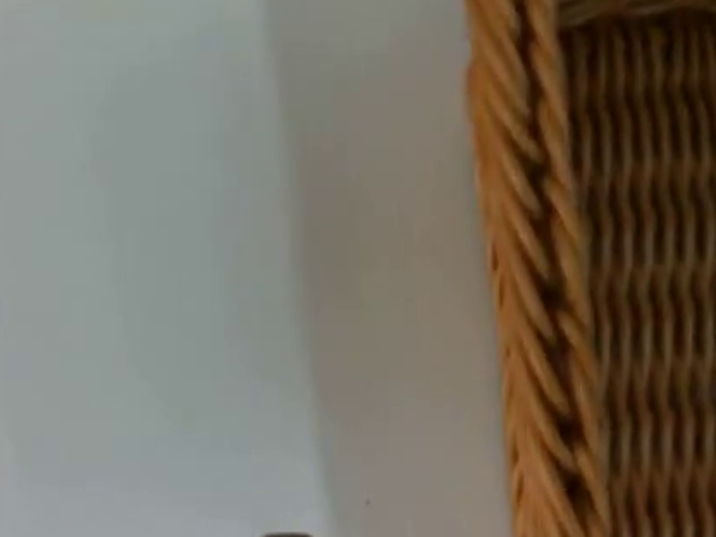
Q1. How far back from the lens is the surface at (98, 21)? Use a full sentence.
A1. The surface at (98, 21) is at a depth of 232 millimetres.

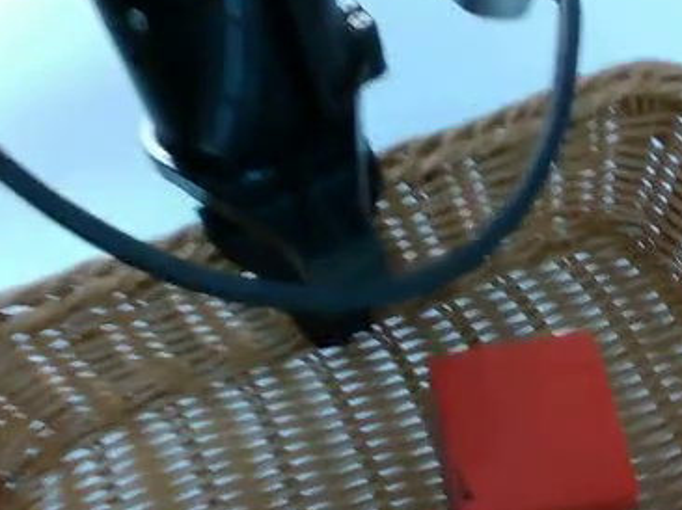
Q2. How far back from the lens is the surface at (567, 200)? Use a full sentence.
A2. The surface at (567, 200) is at a depth of 511 millimetres.

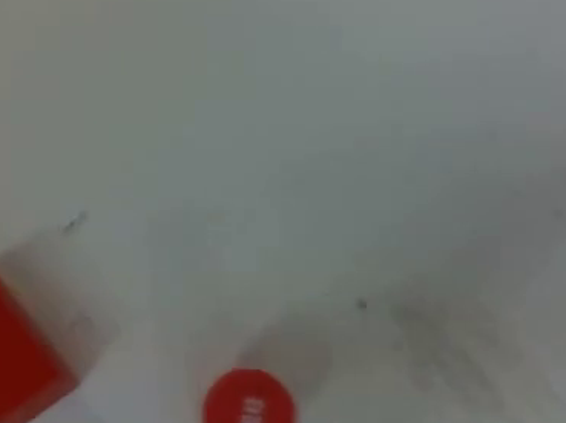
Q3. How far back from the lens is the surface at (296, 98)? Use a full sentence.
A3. The surface at (296, 98) is at a depth of 377 millimetres.

